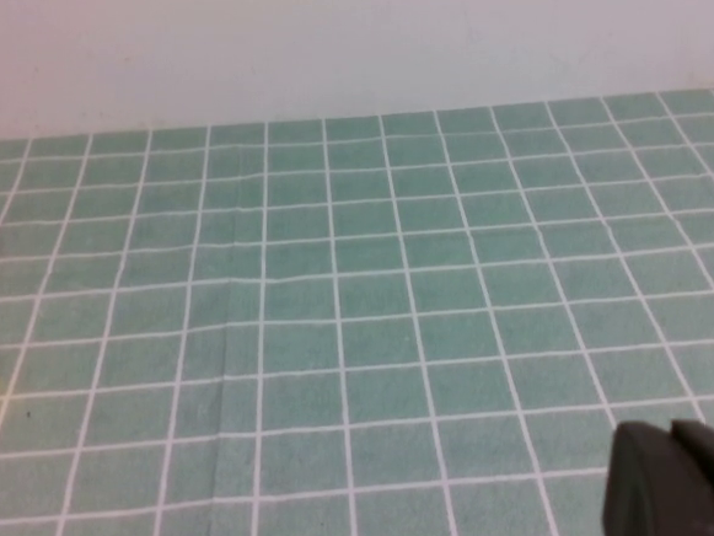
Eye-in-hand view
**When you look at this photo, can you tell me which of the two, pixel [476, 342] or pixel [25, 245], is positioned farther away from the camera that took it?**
pixel [25, 245]

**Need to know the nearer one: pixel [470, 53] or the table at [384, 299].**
table at [384, 299]

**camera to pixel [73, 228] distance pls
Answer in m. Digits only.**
0.535

